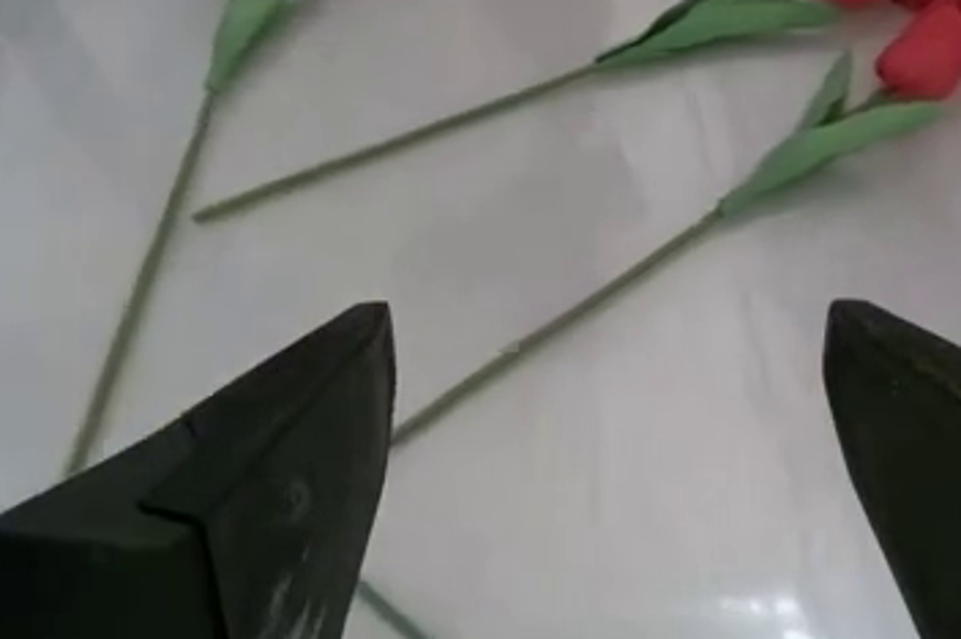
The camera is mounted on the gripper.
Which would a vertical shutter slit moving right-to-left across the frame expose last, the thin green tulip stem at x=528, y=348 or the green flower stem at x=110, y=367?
the green flower stem
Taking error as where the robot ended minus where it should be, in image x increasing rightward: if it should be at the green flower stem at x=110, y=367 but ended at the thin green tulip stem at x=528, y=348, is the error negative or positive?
positive
